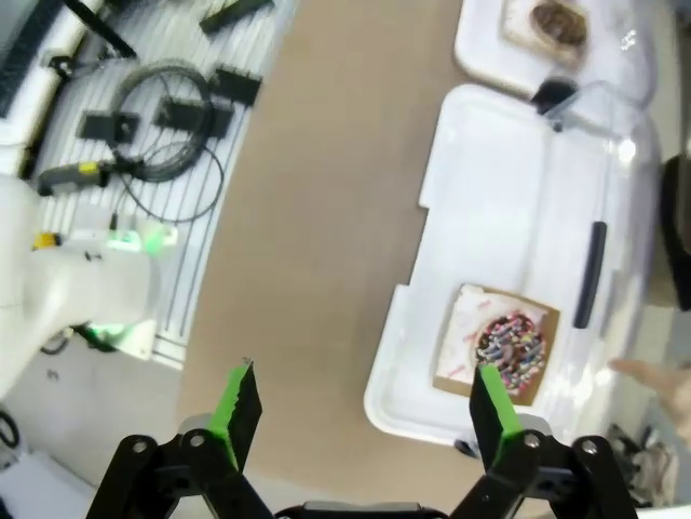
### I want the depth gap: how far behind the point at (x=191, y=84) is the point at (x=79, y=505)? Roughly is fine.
0.62 m.

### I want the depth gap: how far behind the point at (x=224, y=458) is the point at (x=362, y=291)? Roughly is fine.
0.39 m.

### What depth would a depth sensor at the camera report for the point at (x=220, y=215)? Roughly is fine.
0.48 m.

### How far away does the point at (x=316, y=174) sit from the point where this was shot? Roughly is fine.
0.48 m.

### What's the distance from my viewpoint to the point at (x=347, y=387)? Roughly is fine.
0.48 m.

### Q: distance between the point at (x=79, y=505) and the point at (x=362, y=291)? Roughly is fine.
1.79 m.

